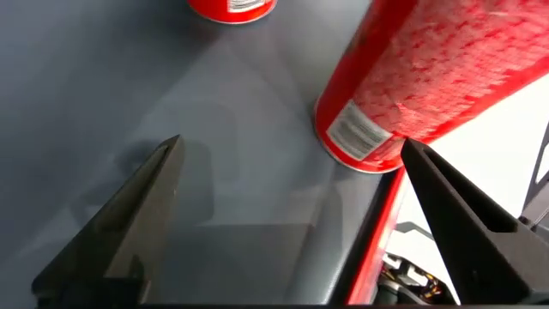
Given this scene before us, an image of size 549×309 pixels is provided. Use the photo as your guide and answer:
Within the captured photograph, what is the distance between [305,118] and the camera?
17.1 centimetres

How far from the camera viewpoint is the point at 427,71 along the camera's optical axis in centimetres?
9.2

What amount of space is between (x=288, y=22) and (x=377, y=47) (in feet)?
0.37

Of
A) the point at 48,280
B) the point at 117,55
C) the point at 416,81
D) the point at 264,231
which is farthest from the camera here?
the point at 117,55

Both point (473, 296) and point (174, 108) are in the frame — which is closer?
point (473, 296)

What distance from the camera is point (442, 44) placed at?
3.29 inches

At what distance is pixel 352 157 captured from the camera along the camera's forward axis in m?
0.15

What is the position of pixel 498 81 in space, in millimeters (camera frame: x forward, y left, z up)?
(86, -69, 25)

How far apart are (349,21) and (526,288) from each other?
0.19m

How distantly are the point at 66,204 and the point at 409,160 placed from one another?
0.530ft

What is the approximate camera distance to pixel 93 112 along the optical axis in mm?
156

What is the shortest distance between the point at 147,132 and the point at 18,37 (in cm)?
10.1

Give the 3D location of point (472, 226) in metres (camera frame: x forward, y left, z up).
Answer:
(0.081, -0.058, -0.019)

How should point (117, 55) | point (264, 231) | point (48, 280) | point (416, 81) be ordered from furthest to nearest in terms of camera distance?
point (117, 55), point (264, 231), point (416, 81), point (48, 280)

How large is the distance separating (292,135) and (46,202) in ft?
0.43

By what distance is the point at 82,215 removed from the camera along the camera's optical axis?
137mm

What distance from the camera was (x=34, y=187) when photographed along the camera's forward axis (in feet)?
0.45

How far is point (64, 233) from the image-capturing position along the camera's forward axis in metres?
0.13

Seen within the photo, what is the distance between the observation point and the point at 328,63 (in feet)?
0.62

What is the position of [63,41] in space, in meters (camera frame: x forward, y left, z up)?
(0.170, 0.127, 0.073)

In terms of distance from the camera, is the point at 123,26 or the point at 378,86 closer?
the point at 378,86

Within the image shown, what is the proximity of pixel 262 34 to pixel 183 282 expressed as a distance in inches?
6.22

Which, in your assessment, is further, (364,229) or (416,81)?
(364,229)
